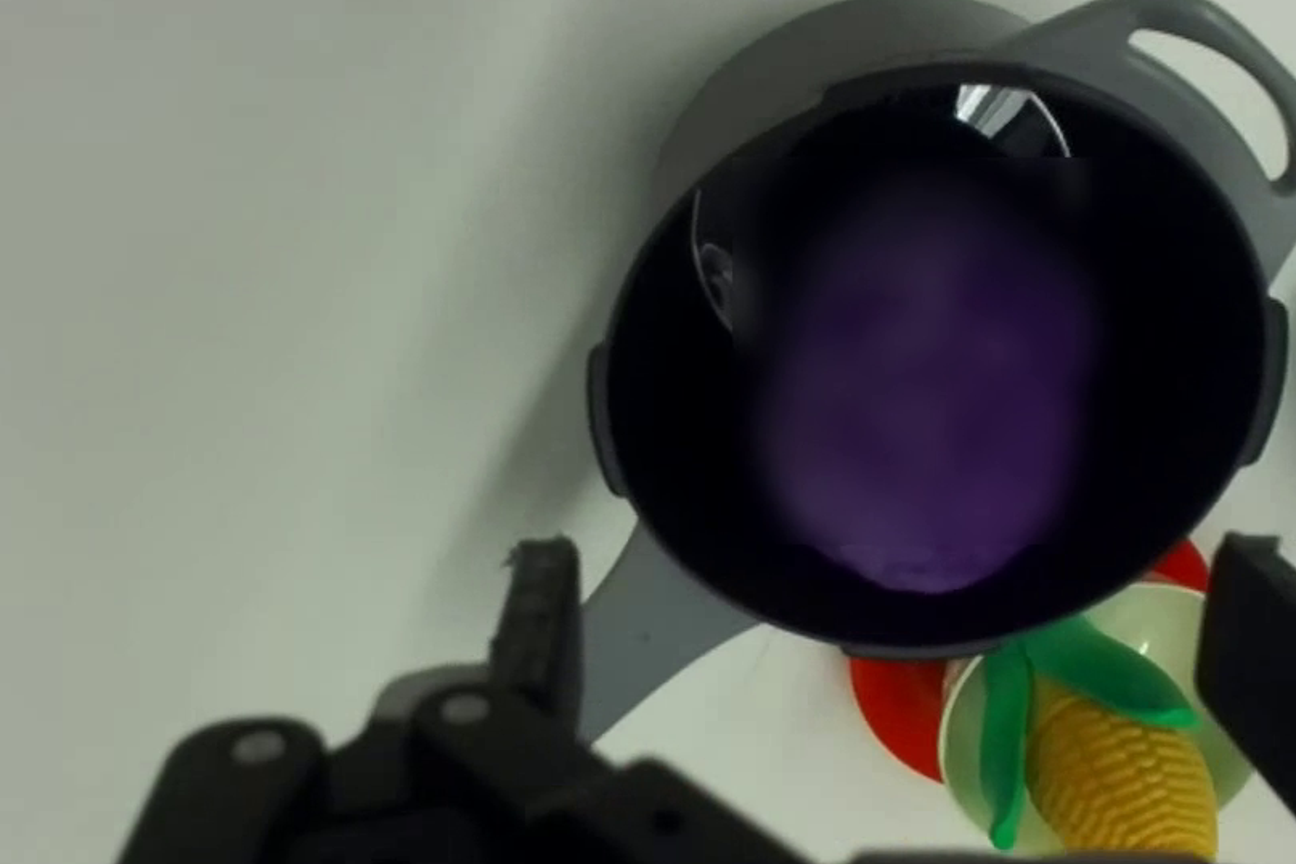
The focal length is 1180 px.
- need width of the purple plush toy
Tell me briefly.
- Around 0.058 metres across.
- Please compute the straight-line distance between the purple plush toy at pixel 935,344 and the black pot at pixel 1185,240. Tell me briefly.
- I'd say 0.046 metres.
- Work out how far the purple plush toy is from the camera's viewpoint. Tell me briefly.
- 0.215 metres.
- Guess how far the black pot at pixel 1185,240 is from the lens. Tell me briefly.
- It's 0.204 metres away.
